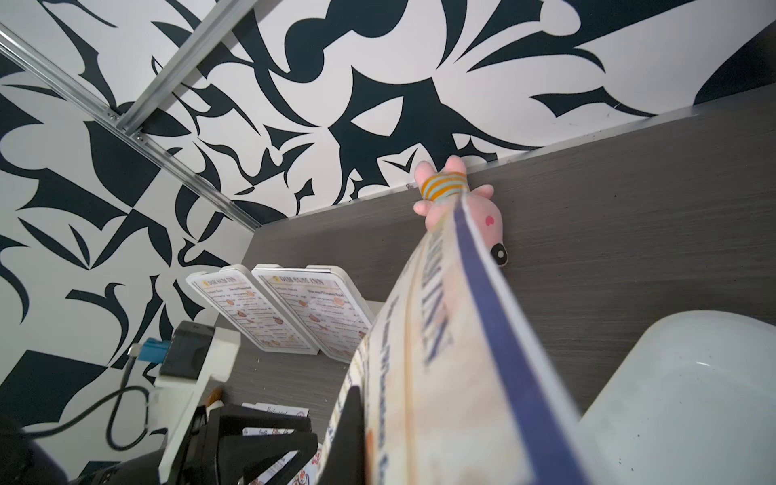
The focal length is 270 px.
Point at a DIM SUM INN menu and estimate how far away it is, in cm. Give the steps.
Position in the image: (230, 288)
Endpoints: (214, 272), (300, 353)
Size in pixels = √((300 − 214)² + (353 − 272)²) = 118 px
True size ≈ 20.8 cm
Distance = focal length × true size ÷ size in pixels = 270 × 20.8 ÷ 118 = 47.6 cm
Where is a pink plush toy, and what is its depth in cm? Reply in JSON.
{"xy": [443, 186], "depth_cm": 46.0}
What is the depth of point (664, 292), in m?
0.298
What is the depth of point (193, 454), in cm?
19.6
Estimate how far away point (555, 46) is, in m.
0.383
